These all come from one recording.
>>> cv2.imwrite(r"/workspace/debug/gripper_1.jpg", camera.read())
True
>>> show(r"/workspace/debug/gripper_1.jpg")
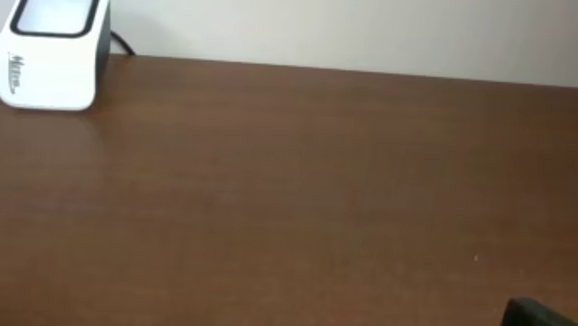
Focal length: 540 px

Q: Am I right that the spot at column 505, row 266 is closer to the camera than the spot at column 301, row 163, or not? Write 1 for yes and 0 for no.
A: 1
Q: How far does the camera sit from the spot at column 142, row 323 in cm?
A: 29.9 centimetres from the camera.
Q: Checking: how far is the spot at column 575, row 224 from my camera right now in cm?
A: Estimated at 43.5 centimetres.
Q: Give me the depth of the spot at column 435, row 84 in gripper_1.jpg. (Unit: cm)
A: I'd estimate 63.5 centimetres.
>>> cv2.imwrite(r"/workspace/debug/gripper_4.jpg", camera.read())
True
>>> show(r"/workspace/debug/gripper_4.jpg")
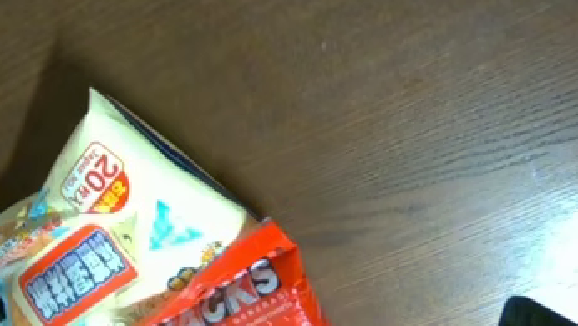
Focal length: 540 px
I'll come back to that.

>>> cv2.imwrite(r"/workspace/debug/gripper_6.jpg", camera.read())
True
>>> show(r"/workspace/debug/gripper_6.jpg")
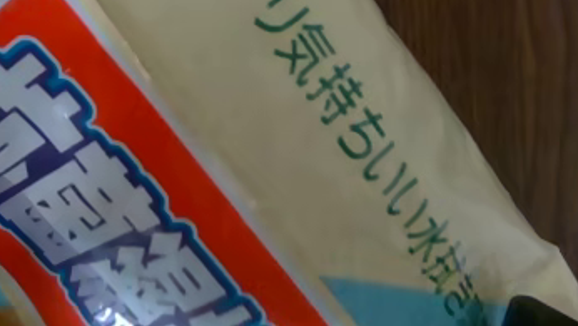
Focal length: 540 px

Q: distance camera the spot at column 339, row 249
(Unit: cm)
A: That's 8.4 centimetres.
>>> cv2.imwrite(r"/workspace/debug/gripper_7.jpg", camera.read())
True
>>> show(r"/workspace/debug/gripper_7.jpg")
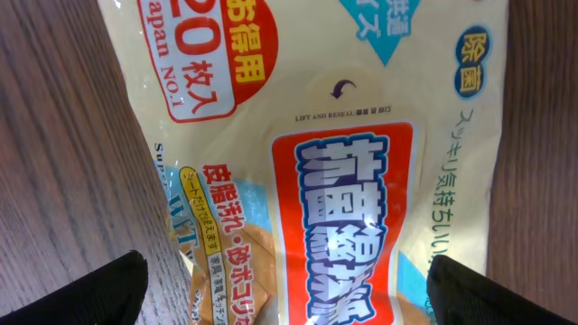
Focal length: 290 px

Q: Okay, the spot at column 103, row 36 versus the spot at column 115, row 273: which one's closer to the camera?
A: The closer one is the spot at column 115, row 273.
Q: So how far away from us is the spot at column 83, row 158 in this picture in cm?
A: It's roughly 11.8 centimetres from the lens.
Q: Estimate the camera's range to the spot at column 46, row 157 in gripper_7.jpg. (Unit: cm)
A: Looks like 11.6 centimetres.
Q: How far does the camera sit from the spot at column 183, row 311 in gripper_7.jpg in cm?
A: About 13.4 centimetres from the camera.
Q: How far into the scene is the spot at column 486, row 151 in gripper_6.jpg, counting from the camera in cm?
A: Estimated at 12.0 centimetres.
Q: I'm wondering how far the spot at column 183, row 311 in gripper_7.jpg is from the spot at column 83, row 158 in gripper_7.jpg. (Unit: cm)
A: The distance is about 8.1 centimetres.
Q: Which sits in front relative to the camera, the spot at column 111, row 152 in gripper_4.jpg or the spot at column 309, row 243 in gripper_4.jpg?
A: The spot at column 111, row 152 in gripper_4.jpg is nearer the lens.
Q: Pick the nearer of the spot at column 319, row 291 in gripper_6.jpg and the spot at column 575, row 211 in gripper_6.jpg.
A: The spot at column 319, row 291 in gripper_6.jpg, by the look of it.
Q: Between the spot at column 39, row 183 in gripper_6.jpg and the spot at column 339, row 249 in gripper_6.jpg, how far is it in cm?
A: 4.5 centimetres
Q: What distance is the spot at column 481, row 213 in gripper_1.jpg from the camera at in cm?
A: It's 43.1 centimetres away.
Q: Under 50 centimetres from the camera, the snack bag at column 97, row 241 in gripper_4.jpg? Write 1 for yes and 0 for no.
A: 1
